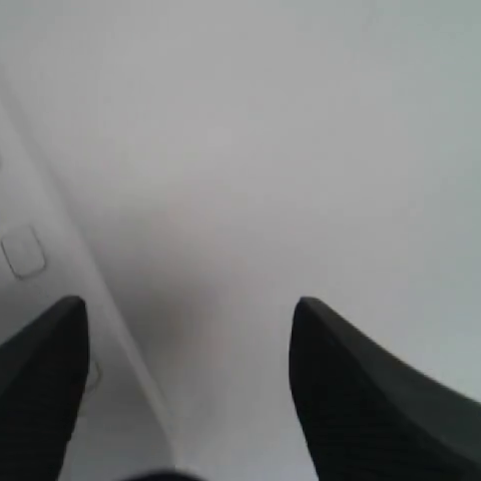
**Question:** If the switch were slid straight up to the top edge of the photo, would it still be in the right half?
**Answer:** No.

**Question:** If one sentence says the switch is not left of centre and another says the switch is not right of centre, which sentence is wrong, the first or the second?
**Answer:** The first.

